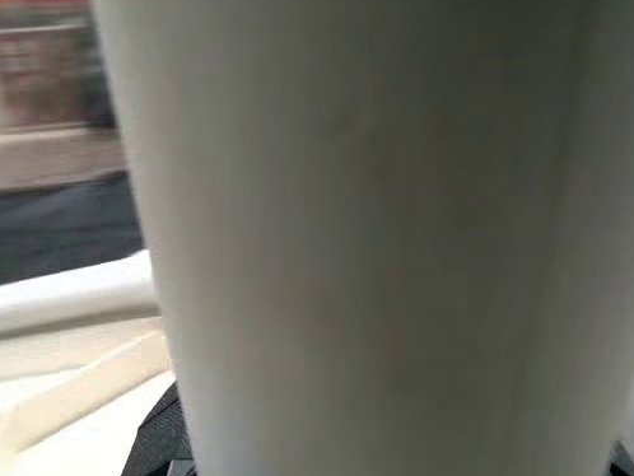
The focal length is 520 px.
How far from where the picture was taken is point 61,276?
378 mm

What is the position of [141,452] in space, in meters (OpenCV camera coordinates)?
(-0.024, 0.030, 0.070)

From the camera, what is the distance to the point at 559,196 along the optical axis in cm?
4.3

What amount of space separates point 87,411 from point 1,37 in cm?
83.8

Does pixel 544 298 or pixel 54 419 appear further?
pixel 54 419

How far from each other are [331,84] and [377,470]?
39 mm

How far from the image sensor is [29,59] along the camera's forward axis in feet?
2.97

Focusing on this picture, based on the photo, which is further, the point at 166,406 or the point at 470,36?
the point at 166,406

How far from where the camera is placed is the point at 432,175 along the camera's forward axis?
4.2 cm

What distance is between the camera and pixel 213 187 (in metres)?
0.05

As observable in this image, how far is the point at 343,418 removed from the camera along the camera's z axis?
0.170ft

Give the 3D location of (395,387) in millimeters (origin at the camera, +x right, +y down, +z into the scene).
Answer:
(8, 14, 49)

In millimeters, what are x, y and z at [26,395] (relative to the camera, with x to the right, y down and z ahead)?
(-180, 97, 311)

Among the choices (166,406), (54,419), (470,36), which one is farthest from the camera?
(54,419)

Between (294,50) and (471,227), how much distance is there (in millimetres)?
20

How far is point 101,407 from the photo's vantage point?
0.31 metres

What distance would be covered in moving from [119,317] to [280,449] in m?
0.35

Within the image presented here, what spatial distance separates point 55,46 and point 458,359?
1.03 meters

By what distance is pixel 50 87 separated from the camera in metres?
0.93

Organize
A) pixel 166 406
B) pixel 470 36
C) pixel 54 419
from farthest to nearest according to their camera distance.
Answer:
pixel 54 419, pixel 166 406, pixel 470 36

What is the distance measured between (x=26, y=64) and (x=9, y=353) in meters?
0.75

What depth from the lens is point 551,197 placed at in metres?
0.04
